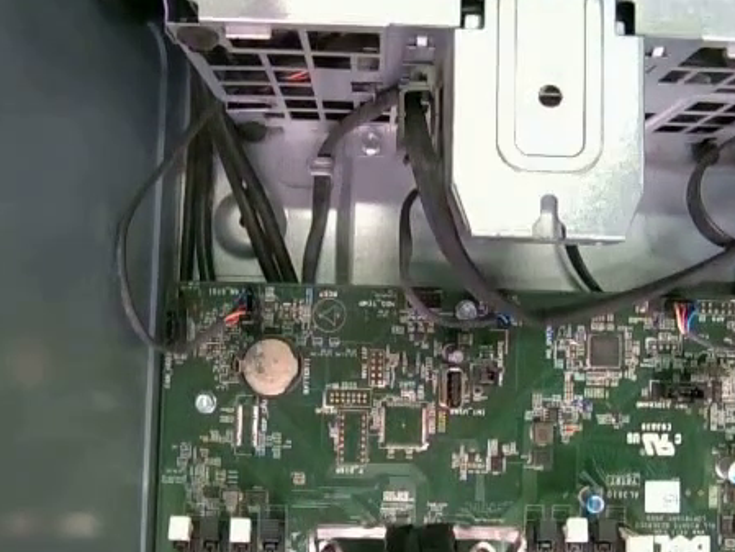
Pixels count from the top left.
Input: the depth at the metal drive cage near (547, 64)? I need it in cm. No need to be exact.
Output: 16
Input: what is distance of point (650, 117) to the camera
I need it in cm. No need to be exact.
Output: 23
Input: what depth is point (210, 117) at
I need it in cm. No need to be exact.
Output: 25
Input: Say which is nearer to the lens: point (552, 162) or point (360, 408).
Output: point (552, 162)
Input: Depth reading at point (30, 249)? I need it in cm. No need to be exact.
Output: 15
Input: How far does the camera sit from point (388, 171)? I need it in cm. No need to be exact.
Output: 26
Input: How far is point (509, 493) from me, looking through this camera? I need it in cm. No need to be exact.
Output: 24
